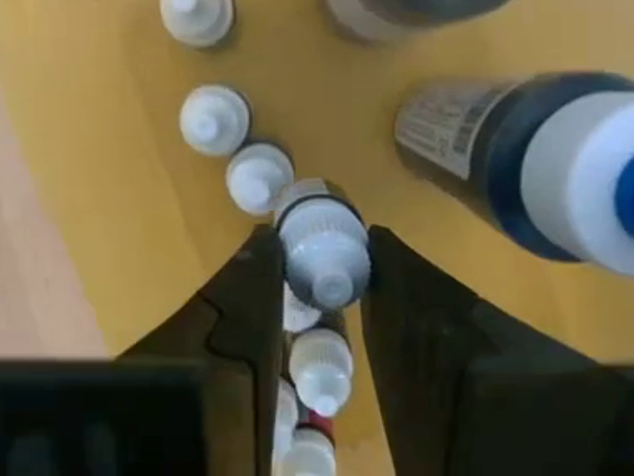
Measure the straight-line distance from the blue-topped bottle @ [598, 166] to the white-topped bottle @ [214, 111].
8.3 cm.
How far does the blue-topped bottle @ [598, 166] lie from the point of view of this shot?
7.7 cm.
How much jaw opening does the white-topped bottle @ [214, 111] require?
1.8 cm.
What's the range from the camera to the white-topped bottle @ [214, 111]?
13.1 cm.
